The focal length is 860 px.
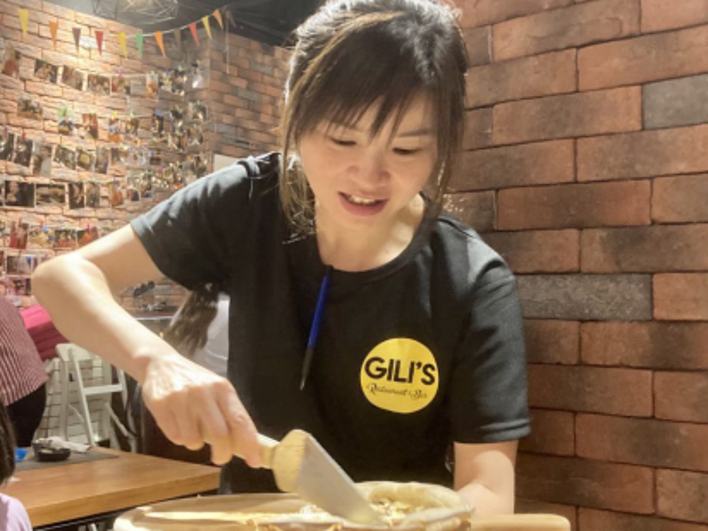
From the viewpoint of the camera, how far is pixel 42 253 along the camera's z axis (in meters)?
5.14

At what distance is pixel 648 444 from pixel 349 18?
0.68 metres

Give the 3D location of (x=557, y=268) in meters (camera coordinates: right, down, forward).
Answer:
(0.29, 0.01, 1.27)

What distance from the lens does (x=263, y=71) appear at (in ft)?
21.6

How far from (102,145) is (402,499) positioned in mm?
5156

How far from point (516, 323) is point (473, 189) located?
362 mm

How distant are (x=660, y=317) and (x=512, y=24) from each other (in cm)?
49

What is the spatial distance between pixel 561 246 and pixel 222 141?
534 centimetres

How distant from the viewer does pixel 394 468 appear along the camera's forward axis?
3.51ft

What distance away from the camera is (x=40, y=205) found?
5169 millimetres

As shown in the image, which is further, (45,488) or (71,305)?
(45,488)

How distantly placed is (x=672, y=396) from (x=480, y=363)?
307 mm

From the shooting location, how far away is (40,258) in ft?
16.7

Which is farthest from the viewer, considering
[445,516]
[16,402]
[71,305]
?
[16,402]

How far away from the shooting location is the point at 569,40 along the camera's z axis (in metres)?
1.27

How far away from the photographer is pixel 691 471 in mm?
1144

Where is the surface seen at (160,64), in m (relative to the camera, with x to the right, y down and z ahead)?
(-1.37, -1.43, 6.03)

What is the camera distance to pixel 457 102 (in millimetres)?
1015

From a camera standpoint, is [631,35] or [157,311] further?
[157,311]

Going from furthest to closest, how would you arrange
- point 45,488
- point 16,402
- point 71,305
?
point 16,402 > point 45,488 > point 71,305

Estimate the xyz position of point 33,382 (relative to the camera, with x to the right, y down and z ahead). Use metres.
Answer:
(-1.48, 0.54, 3.84)

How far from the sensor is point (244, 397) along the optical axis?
1.10 m

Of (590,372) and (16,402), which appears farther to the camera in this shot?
(16,402)
